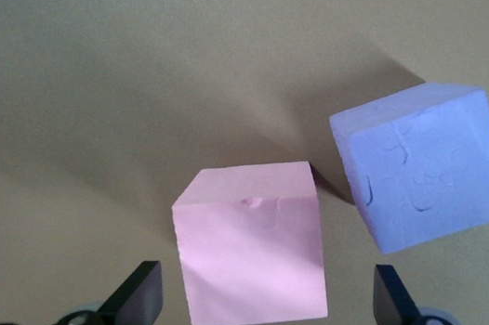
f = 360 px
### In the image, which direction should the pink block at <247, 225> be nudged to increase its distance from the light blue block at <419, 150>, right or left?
left

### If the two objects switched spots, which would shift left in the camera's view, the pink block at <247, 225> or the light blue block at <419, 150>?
the light blue block

